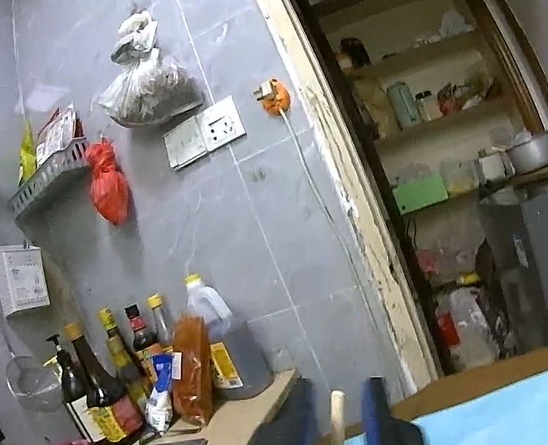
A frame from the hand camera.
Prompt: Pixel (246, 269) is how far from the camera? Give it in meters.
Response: 0.762 meters

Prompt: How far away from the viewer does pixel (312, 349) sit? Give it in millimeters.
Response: 731 millimeters

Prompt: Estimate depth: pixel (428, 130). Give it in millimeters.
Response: 1866 millimeters

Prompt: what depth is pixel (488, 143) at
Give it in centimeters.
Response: 177.5 centimeters

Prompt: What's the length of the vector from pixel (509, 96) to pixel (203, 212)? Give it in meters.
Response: 1.667 meters

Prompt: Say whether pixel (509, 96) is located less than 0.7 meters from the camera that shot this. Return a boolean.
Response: false

